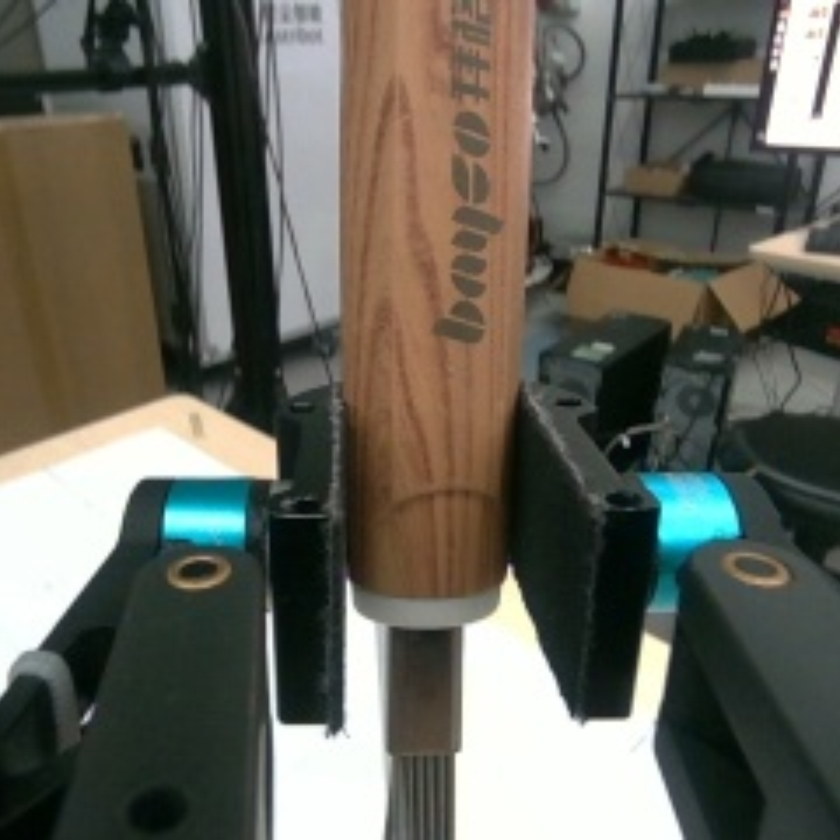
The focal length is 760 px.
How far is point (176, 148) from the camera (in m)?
1.716
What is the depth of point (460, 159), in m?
0.087
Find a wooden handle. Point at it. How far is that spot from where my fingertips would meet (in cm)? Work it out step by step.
Where the fingertips would meet: pixel (409, 463), depth ≈ 11.2 cm
Wooden handle: pixel (435, 183), depth ≈ 8.7 cm
Forward = object depth - fingertip depth = 8.7 - 11.2 = -2.5 cm
Right of the fingertips ≈ 0.1 cm
Down from the fingertips ≈ -3.3 cm
Total distance = √(forward² + right² + down²) = √((-2.5)² + 0.1² + (-3.3)²) = 4.1 cm
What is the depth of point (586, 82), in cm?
321.2
